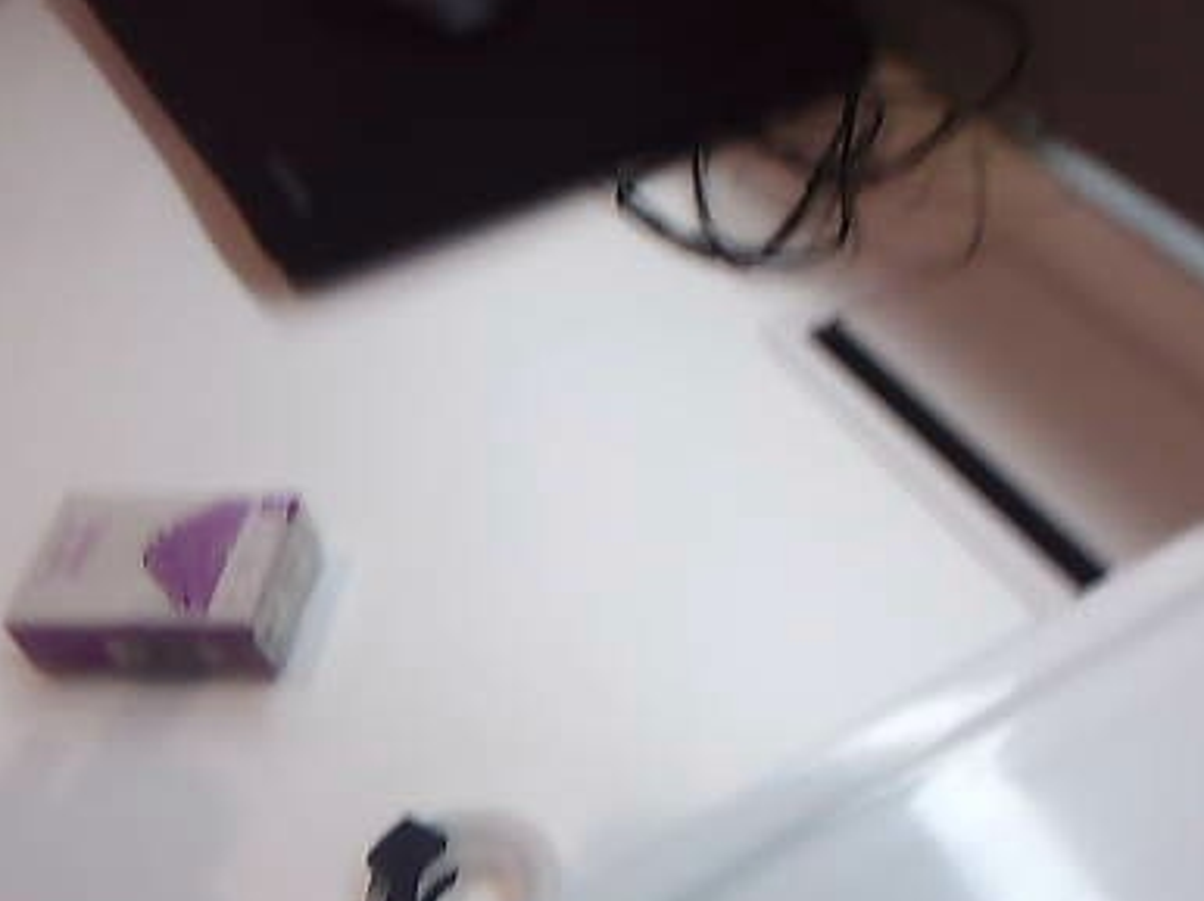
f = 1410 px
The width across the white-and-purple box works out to 56 mm.
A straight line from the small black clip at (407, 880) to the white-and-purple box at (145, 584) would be 131 mm long.
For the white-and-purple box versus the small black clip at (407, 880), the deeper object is the white-and-purple box.
